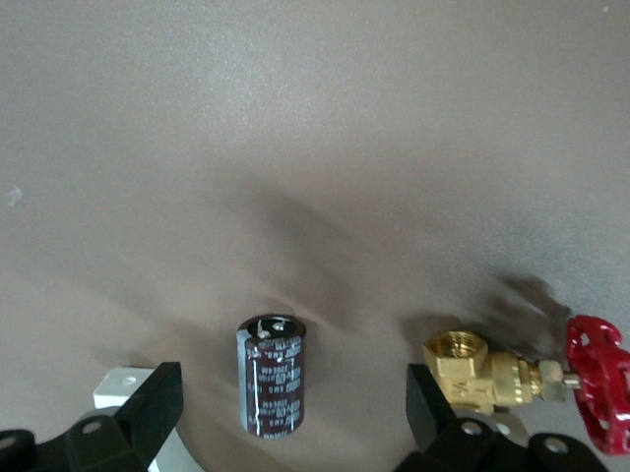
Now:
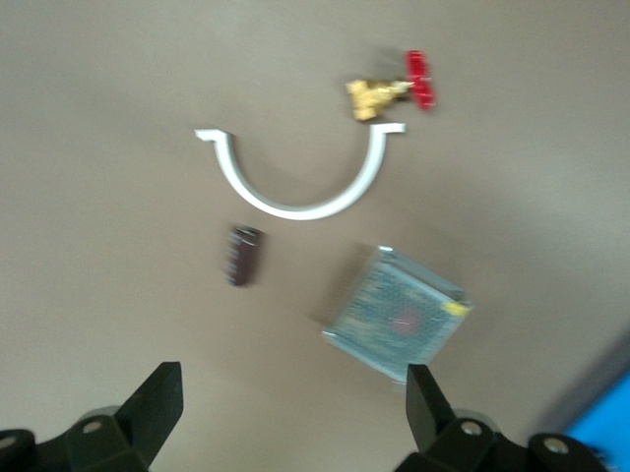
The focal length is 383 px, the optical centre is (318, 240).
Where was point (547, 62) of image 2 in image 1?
out of view
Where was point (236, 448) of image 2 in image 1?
out of view
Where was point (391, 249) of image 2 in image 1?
out of view
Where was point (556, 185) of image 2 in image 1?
out of view
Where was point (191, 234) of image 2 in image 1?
out of view
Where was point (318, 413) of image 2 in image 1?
out of view
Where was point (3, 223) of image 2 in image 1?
out of view
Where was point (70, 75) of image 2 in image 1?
out of view
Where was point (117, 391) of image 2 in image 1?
out of view
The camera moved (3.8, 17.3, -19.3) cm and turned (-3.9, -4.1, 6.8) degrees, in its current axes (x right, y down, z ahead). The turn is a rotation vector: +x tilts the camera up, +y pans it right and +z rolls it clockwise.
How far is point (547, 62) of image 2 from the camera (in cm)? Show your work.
Same point in image 1: out of view, so can't triangulate
Depth by eye ~ 34.4 cm
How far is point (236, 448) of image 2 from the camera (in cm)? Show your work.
Same point in image 1: out of view, so can't triangulate
Depth by eye ~ 53.0 cm
